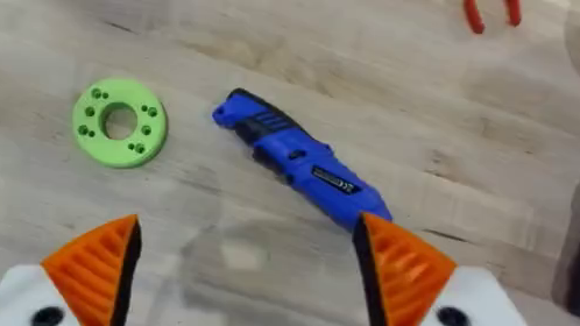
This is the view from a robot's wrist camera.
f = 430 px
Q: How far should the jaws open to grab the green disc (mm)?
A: 88 mm
